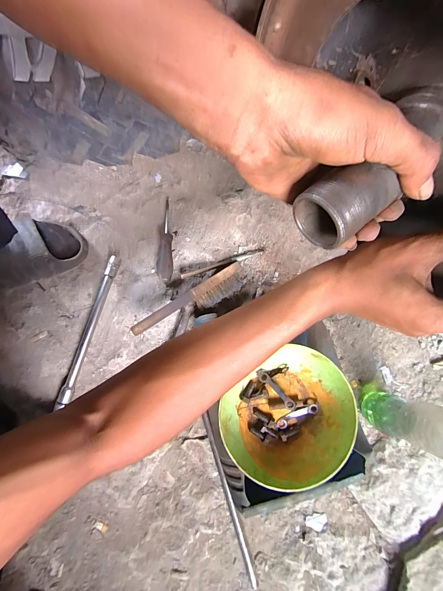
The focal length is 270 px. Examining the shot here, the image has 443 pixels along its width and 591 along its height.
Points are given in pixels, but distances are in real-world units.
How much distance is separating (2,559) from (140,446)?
0.098 metres

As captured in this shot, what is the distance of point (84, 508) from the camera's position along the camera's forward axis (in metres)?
0.464

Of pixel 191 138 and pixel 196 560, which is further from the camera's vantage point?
pixel 191 138

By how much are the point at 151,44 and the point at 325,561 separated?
2.249 ft

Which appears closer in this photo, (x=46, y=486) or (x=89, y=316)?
(x=46, y=486)

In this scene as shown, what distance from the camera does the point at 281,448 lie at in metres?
0.431

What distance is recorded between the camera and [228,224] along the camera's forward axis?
583 mm

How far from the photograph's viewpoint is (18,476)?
16.8 cm

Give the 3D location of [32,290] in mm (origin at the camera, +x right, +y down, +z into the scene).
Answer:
(-363, -10, 522)

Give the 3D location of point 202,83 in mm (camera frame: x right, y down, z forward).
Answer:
(-10, -116, 148)

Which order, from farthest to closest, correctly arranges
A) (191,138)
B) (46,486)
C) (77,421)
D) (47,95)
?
1. (191,138)
2. (47,95)
3. (77,421)
4. (46,486)

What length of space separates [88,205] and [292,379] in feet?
1.773

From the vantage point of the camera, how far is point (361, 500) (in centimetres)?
46.5

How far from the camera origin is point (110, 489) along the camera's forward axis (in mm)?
461

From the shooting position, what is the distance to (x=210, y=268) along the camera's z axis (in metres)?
0.544

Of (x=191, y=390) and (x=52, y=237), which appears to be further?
(x=52, y=237)

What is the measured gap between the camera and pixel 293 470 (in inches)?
15.72

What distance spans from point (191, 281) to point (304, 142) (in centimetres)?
43.0

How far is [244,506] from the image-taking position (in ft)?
1.292

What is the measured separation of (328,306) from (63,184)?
607mm

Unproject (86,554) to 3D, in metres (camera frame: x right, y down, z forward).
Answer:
(-0.222, 0.425, 0.447)

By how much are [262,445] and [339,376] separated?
16.4 cm

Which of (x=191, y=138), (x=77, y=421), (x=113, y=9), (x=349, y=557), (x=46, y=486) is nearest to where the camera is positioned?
(x=113, y=9)
